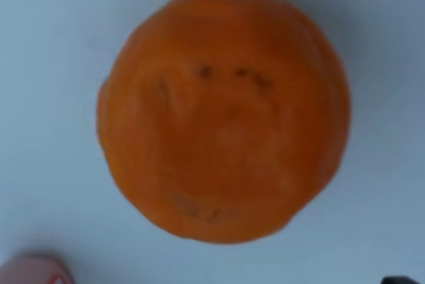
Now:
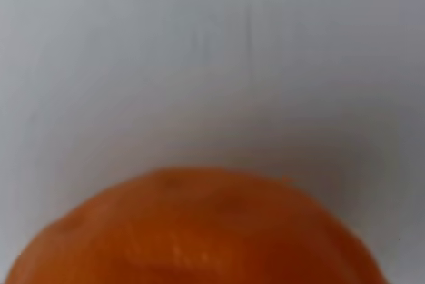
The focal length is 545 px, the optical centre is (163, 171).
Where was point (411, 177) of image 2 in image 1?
[376, 17]
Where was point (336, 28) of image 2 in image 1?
out of view
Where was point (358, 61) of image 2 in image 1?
out of view
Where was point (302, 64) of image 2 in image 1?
out of view
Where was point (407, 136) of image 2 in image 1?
out of view
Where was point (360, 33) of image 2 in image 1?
out of view
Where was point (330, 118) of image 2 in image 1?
out of view
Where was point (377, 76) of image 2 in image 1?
out of view
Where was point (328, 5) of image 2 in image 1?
out of view
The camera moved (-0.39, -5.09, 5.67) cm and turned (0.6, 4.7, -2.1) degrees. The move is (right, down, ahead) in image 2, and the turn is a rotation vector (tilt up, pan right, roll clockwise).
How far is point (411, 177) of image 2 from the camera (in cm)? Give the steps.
In image 1: (376, 17)
Lens distortion: small
Corrected for the turn = (376, 17) rotated by (-0.6, -4.7, 2.1) degrees = (331, 34)
Parallax in y = 34 - 177 = -143 px
Pixels from centre = 34 - 171 = -137 px
Depth = (focal length * move down - pixels from centre * move ahead) / parallax = (545 * (-5.09) - (-137) * 5.67) / (-143) = (-2774.05 - (-776.79)) / (-143) = -1997.26 / (-143) = 14.0 cm
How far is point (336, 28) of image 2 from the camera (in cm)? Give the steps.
In image 1: out of view, so can't triangulate
Depth by eye: about 13.1 cm
